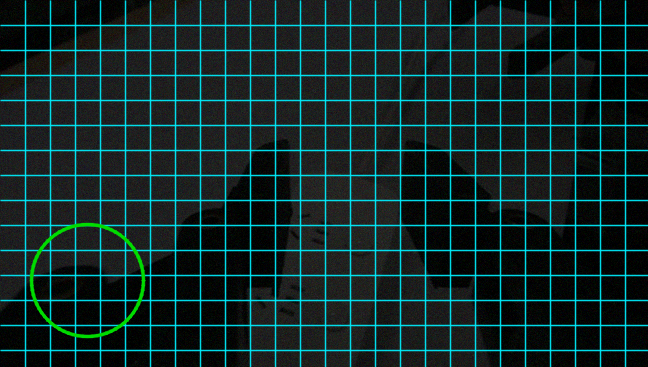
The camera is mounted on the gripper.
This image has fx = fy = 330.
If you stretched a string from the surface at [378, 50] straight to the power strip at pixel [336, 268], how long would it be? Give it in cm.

28.9 cm.

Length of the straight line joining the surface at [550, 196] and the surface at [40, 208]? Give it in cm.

38.3 cm.

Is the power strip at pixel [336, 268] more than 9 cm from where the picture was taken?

Yes.

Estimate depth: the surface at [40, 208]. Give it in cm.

25.0 cm.

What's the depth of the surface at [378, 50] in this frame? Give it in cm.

38.1 cm.

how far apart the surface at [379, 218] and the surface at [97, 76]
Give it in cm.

35.3 cm.

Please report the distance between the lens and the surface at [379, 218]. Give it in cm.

19.9 cm.

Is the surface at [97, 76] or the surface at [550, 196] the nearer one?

The surface at [550, 196].

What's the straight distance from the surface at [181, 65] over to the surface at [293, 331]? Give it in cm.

32.9 cm.

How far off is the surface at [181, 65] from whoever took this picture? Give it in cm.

37.1 cm.

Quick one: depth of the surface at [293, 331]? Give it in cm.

16.1 cm.

